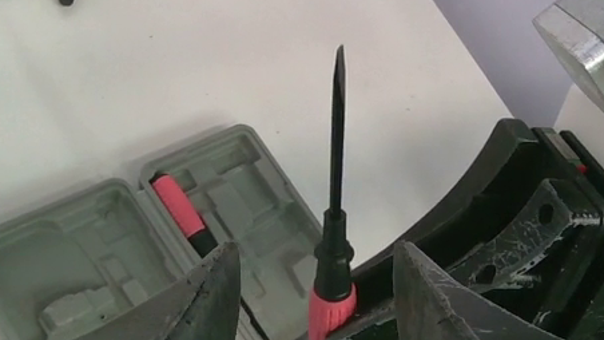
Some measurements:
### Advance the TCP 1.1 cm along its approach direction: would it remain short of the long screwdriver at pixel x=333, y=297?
Yes

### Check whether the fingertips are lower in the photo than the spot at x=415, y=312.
No

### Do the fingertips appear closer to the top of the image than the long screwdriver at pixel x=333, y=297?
Yes

